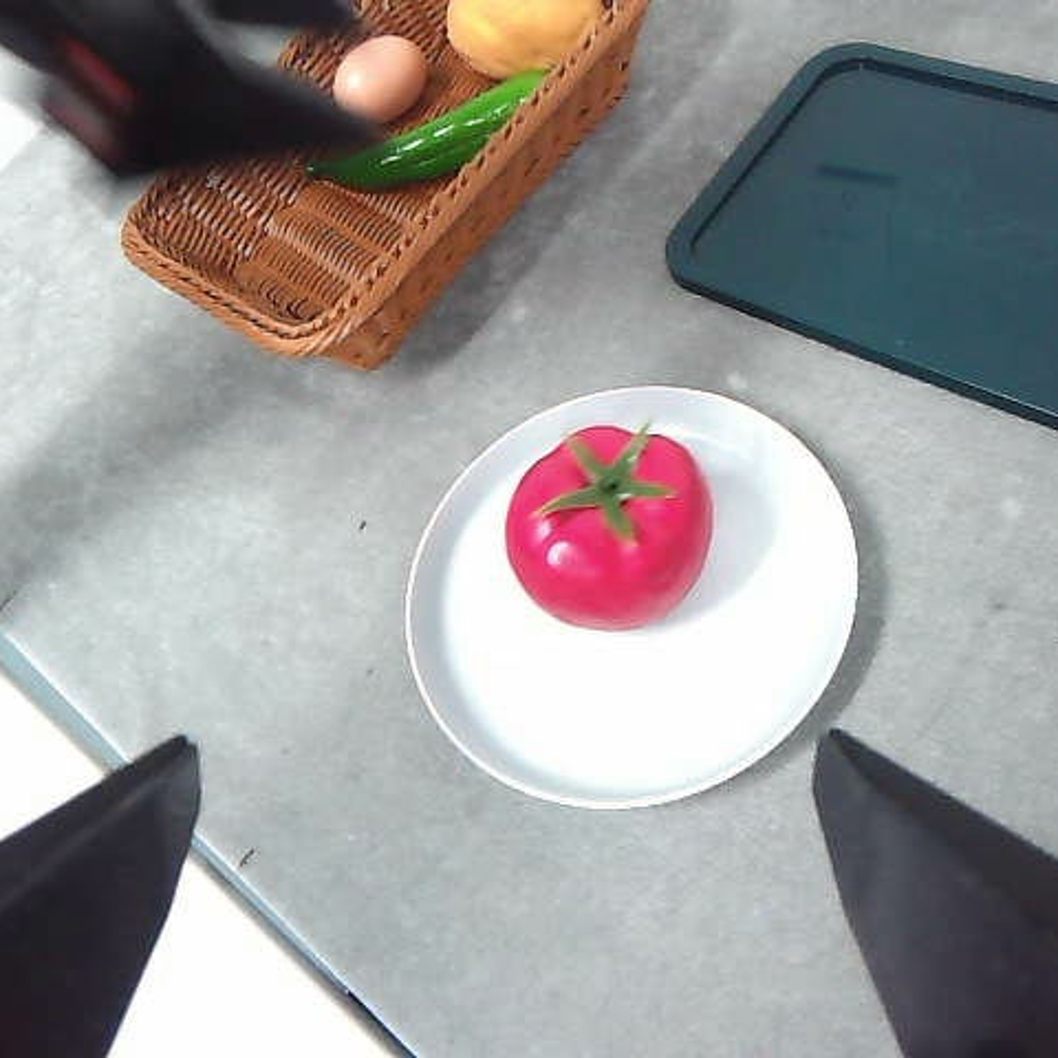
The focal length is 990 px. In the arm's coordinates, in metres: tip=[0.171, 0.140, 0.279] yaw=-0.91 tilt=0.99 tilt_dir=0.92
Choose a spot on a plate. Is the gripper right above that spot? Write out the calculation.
Plate: pixel (585, 717)
Where the gripper would land: (794, 1019)
Error right in the picture ≈ -0.064 m
Error up in the picture ≈ 0.110 m
Picture right, in the arm's axes = (cos(yaw), sin(yaw)) = (cos(-0.91), sin(-0.91)) = (0.614, -0.790)
Picture up, in the arm's axes = (-sin(yaw), cos(yaw)) = (0.790, 0.614)
Move = error right × picture right + error up × picture up = -0.064 × (0.614, -0.790) + 0.110 × (0.790, 0.614) = (0.048, 0.118) m
Goal = tip + move = (0.171, 0.140) + (0.048, 0.118) = (0.219, 0.258) m
Distance to move = √(0.048² + 0.118²) = 0.127 m
Lined up (within 0.02 m)? 0.127 ≥ 0.02, so no
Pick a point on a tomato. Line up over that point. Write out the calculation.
Tomato: pixel (609, 523)
Where the gripper would land: (794, 1019)
Error right in the picture ≈ -0.033 m
Error up in the picture ≈ 0.156 m
Picture right, in the arm's axes = (cos(yaw), sin(yaw)) = (cos(-0.91), sin(-0.91)) = (0.614, -0.790)
Picture up, in the arm's axes = (-sin(yaw), cos(yaw)) = (0.790, 0.614)
Move = error right × picture right + error up × picture up = -0.033 × (0.614, -0.790) + 0.156 × (0.790, 0.614) = (0.103, 0.122) m
Goal = tip + move = (0.171, 0.140) + (0.103, 0.122) = (0.274, 0.262) m
Distance to move = √(0.103² + 0.122²) = 0.160 m
Lined up before the move (within 0.02 m)? 0.160 ≥ 0.02, so no
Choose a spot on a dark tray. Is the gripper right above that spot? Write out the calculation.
Dark tray: pixel (977, 230)
Where the gripper would land: (794, 1019)
Error right in the picture ≈ 0.126 m
Error up in the picture ≈ 0.304 m
Picture right, in the arm's axes = (cos(yaw), sin(yaw)) = (cos(-0.91), sin(-0.91)) = (0.614, -0.790)
Picture up, in the arm's axes = (-sin(yaw), cos(yaw)) = (0.790, 0.614)
Move = error right × picture right + error up × picture up = 0.126 × (0.614, -0.790) + 0.304 × (0.790, 0.614) = (0.318, 0.087) m
Goal = tip + move = (0.171, 0.140) + (0.318, 0.087) = (0.489, 0.227) m
Distance to move = √(0.318² + 0.087²) = 0.330 m
Lined up (within 0.02 m)? 0.330 ≥ 0.02, so no
